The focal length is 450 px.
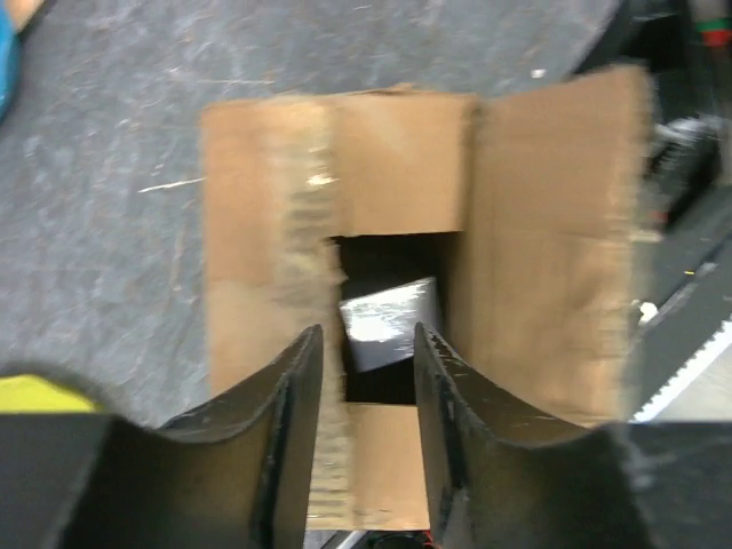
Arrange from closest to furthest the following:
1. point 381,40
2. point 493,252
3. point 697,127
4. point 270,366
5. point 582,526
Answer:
point 582,526, point 270,366, point 697,127, point 493,252, point 381,40

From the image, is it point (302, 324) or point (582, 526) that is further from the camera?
point (302, 324)

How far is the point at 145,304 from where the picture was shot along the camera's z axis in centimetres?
39.0

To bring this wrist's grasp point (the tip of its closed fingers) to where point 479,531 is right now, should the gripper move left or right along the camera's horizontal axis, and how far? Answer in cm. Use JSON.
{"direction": "right", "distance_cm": 1.8}

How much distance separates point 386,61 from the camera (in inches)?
14.19

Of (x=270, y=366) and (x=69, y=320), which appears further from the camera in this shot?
(x=69, y=320)

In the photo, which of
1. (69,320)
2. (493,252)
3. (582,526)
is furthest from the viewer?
(69,320)

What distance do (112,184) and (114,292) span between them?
0.092m

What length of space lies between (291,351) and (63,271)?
366mm

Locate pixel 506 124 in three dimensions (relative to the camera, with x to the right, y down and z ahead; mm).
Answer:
(48, -54, 159)

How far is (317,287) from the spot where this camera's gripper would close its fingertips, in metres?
0.026

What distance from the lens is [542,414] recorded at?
7.7cm

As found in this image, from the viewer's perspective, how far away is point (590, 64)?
0.176 m

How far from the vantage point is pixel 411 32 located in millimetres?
357

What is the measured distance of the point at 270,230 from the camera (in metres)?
0.157

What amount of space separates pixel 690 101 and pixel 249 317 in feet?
0.521

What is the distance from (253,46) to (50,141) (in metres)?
0.187

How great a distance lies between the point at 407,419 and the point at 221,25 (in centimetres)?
34.2

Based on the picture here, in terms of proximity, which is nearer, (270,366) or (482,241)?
(270,366)

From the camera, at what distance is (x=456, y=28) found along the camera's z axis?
1.170ft

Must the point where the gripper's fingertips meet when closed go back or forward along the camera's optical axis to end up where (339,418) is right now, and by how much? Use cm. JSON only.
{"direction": "forward", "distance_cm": 2.1}

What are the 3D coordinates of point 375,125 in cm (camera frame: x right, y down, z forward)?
(0.1, -5.4, 15.9)

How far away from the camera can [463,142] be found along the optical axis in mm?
163

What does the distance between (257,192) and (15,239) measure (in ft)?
1.153

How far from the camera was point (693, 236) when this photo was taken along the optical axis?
14.90 inches

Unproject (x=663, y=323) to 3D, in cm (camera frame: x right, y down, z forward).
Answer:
(25.5, 4.1, 39.0)

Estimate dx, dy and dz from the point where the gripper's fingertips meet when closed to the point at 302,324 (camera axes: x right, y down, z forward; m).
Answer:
(-0.024, -0.001, 0.014)
